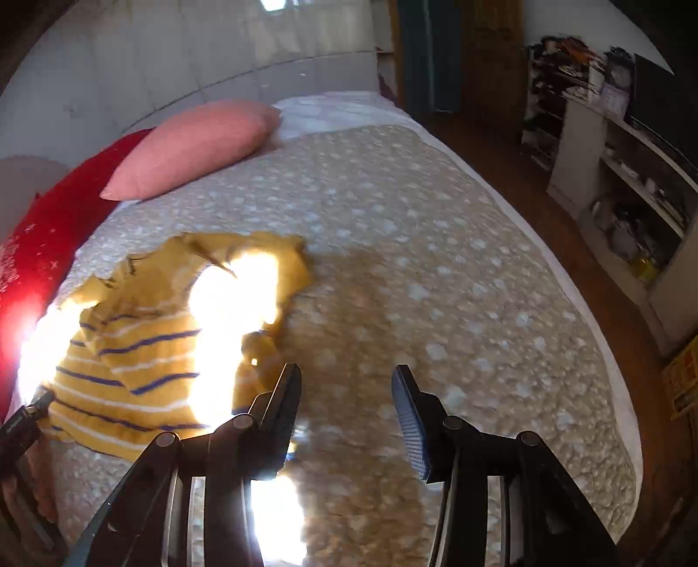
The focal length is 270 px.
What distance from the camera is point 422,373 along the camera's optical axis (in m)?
0.193

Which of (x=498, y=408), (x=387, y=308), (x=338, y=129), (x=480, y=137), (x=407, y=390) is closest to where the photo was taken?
(x=407, y=390)

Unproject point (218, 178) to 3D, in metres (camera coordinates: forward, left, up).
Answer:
(0.474, 0.259, 0.253)

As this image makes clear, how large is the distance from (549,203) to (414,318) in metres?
1.863

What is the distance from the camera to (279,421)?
8.2 centimetres

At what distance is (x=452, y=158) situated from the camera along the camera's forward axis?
42.9cm

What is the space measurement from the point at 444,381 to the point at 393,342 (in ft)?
0.173

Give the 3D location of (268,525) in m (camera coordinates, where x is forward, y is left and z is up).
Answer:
(0.132, 0.052, -0.157)

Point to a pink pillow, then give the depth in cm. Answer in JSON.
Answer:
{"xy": [196, 144], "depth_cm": 41.8}

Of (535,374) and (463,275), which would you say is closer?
(535,374)

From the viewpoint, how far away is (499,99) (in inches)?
63.19

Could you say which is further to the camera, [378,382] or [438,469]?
[378,382]

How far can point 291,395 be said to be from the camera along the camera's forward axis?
0.321 feet

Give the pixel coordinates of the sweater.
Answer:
(144,349)

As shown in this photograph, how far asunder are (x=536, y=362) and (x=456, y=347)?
77 millimetres

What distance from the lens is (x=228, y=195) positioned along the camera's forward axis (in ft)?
1.393

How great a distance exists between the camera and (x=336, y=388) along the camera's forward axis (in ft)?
0.643

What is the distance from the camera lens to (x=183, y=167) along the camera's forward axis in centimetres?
42.2

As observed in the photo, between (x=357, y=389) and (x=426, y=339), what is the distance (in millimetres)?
69
